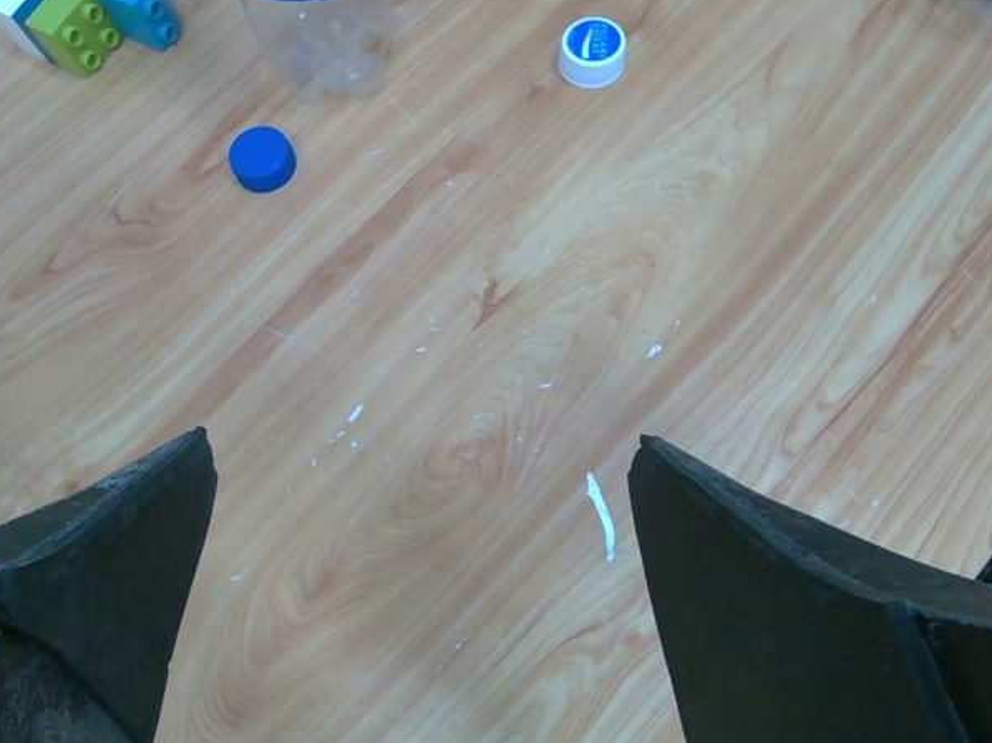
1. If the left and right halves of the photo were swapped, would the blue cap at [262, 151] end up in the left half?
No
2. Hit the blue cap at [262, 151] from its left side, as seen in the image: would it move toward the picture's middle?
Yes
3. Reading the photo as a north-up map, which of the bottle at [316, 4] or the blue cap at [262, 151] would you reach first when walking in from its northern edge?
The bottle
